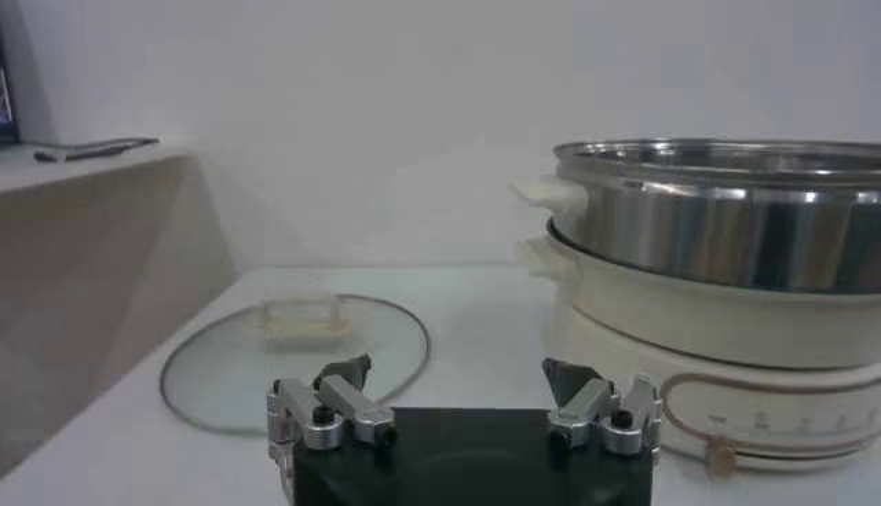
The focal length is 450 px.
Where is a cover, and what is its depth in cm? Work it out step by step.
Position in the image: (296, 355)
Endpoints: (164, 398), (417, 323)
Apparent size = √((417 - 164)² + (398 - 323)²) = 264 px
Real size ≈ 27.5 cm
Depth = focal length × real size / apparent size = 450 × 27.5 / 264 = 46.9 cm
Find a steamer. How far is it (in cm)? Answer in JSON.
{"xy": [717, 246], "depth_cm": 28.2}
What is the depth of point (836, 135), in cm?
68.9
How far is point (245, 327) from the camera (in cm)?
55.3
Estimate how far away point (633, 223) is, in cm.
31.1
